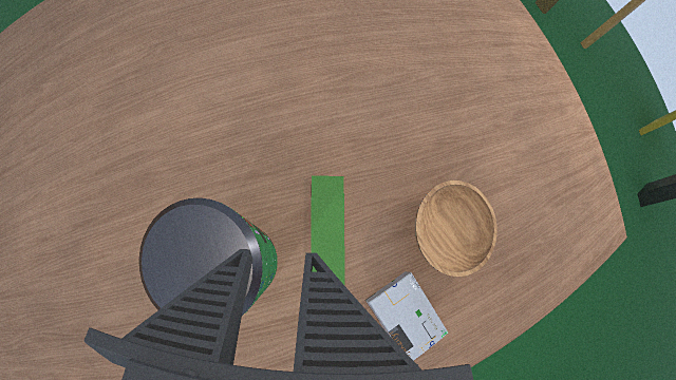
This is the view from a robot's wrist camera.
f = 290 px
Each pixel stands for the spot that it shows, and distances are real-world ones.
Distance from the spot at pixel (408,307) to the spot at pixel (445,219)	4 in
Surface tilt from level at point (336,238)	0°
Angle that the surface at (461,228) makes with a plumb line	89°
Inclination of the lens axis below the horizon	75°
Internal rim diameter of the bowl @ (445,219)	3 in
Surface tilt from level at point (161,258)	0°
